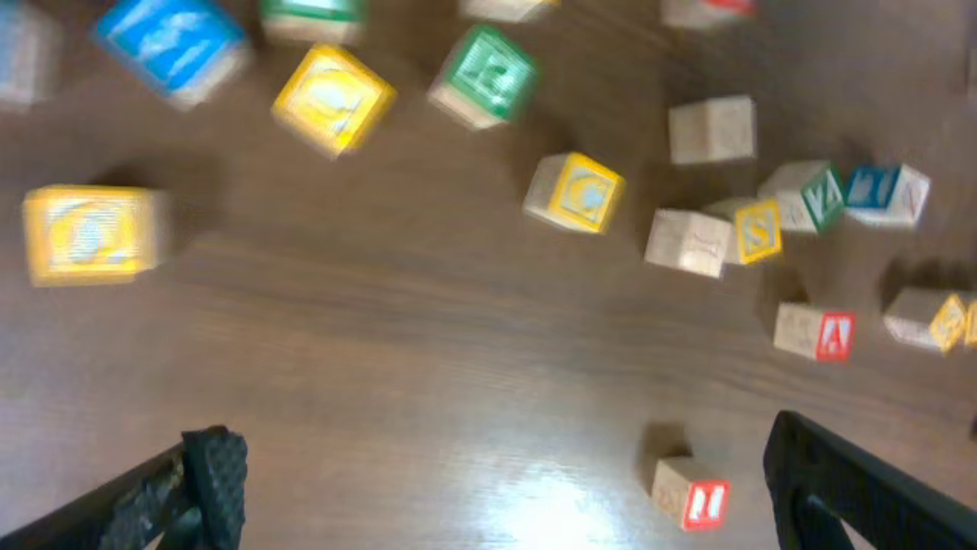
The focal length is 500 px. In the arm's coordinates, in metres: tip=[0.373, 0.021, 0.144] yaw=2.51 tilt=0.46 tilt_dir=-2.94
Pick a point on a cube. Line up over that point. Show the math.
Cube: at (710, 124)
Going straight down, the gripper lands at: (385, 307)
Gap right in the image ≈ 0.162 m
Gap up in the image ≈ 0.094 m
Image right, in the arm's axes = (cos(yaw), sin(yaw)) = (cos(2.51), sin(2.51)) = (-0.807, 0.590)
Image up, in the arm's axes = (-sin(yaw), cos(yaw)) = (-0.590, -0.807)
Move = gap right × image right + gap up × image up = 0.162 × (-0.807, 0.590) + 0.094 × (-0.590, -0.807) = (-0.186, 0.020) m
Goal = tip + move = (0.373, 0.021) + (-0.186, 0.020) = (0.187, 0.041) m
Length of the move = √((-0.186)² + 0.020²) = 0.187 m
Lined up already (within 0.02 m)? 0.187 ≥ 0.02, so no
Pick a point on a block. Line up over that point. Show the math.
Block: at (486, 81)
Going straight down, the gripper lands at: (385, 307)
Gap right in the image ≈ 0.039 m
Gap up in the image ≈ 0.102 m
Image right, in the arm's axes = (cos(yaw), sin(yaw)) = (cos(2.51), sin(2.51)) = (-0.807, 0.590)
Image up, in the arm's axes = (-sin(yaw), cos(yaw)) = (-0.590, -0.807)
Move = gap right × image right + gap up × image up = 0.039 × (-0.807, 0.590) + 0.102 × (-0.590, -0.807) = (-0.092, -0.059) m
Goal = tip + move = (0.373, 0.021) + (-0.092, -0.059) = (0.281, -0.038) m
Length of the move = √((-0.092)² + (-0.059)²) = 0.109 m
Lined up already (within 0.02 m)? 0.109 ≥ 0.02, so no
